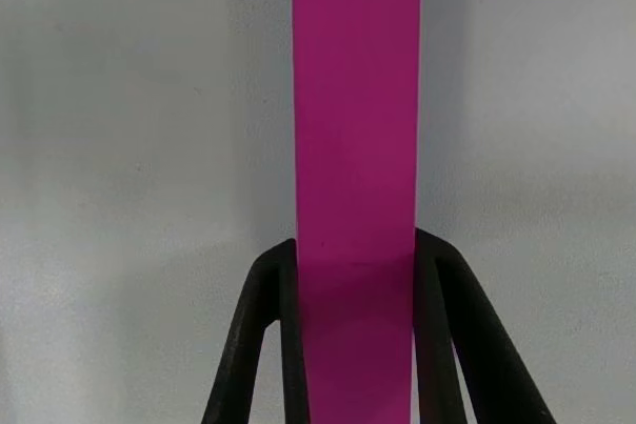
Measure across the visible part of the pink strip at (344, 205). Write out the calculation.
Real span ≈ 1.9 cm
Edge pixels: (297, 205), (414, 205)
Apparent span = 414 - 297 = 117 px
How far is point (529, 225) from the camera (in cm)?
12.6
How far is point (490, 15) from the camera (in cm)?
11.7
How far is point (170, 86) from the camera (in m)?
0.121
